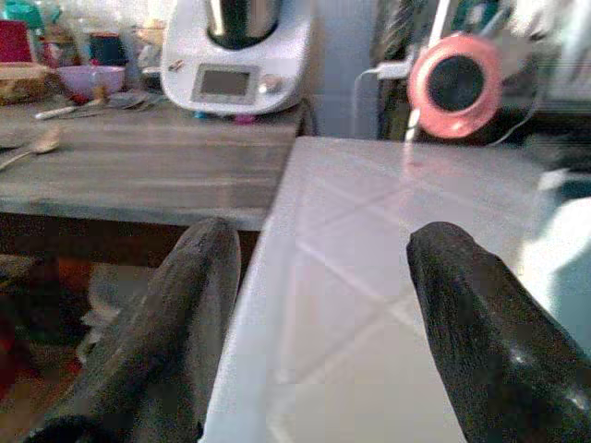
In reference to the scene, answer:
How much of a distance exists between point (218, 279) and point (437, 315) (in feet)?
0.163

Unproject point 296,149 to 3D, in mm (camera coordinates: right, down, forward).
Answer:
(2, -102, 554)

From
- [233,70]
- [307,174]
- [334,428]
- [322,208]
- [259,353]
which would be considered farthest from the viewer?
[233,70]

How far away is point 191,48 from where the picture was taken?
71.9 cm

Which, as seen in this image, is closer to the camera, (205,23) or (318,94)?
(205,23)

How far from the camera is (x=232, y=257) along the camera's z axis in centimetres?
9.4

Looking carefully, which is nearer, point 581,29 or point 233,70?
point 581,29

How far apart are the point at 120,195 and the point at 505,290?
0.393m

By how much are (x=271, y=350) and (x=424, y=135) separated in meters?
0.535

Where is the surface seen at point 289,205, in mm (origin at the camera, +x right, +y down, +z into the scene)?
(-6, -13, 375)

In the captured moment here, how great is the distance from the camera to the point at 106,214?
1.193 ft

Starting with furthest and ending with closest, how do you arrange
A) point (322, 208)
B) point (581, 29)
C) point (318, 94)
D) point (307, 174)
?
point (318, 94) → point (581, 29) → point (307, 174) → point (322, 208)

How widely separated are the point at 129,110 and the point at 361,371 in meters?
0.751

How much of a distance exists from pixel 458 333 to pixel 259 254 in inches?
8.85

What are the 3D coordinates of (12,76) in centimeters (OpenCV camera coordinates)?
(-58.2, -29.2, 75.9)

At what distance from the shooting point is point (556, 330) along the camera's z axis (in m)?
0.061

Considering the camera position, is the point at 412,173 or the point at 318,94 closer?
the point at 412,173

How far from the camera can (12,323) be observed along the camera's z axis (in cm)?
95.9

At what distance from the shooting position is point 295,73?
67.6 centimetres

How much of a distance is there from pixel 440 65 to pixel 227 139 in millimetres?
349

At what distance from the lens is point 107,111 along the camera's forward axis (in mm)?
751

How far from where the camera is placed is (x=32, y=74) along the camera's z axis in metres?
0.775

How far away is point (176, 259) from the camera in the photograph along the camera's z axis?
0.255 ft
